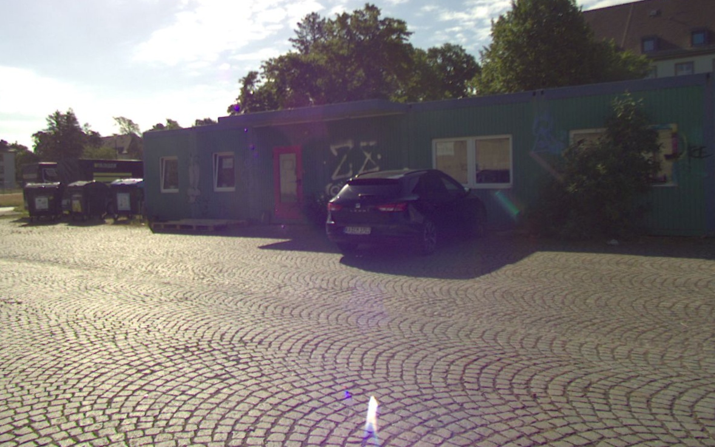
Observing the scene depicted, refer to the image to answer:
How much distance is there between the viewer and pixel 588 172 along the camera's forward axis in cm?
1218

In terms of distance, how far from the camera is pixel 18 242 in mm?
15255

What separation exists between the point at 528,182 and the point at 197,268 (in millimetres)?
7534

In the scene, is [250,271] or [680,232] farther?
[680,232]

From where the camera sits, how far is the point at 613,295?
755cm

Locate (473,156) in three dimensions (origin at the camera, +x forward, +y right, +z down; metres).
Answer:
(14.37, 2.60, -1.50)

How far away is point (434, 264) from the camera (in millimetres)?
9842

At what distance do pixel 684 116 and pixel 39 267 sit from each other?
40.5 feet

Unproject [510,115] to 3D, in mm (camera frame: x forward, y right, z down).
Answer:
(13815, 3283, -2319)

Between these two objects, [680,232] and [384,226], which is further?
[680,232]

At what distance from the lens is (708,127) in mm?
12150

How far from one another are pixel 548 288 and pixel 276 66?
1459 inches

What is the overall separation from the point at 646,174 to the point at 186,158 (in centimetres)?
1261

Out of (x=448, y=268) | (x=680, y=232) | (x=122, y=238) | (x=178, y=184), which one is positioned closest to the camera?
(x=448, y=268)

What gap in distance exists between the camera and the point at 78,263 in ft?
36.7

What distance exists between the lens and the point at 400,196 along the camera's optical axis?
33.1 feet

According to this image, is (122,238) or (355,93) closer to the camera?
(122,238)

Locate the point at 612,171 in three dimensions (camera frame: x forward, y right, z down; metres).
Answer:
(11.84, 4.54, -0.94)

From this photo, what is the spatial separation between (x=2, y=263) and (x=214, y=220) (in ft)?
24.6

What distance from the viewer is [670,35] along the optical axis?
65.3 metres

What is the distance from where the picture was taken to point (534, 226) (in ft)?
42.4

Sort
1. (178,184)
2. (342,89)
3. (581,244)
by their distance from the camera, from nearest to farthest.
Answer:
1. (581,244)
2. (178,184)
3. (342,89)

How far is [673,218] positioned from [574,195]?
7.47 feet
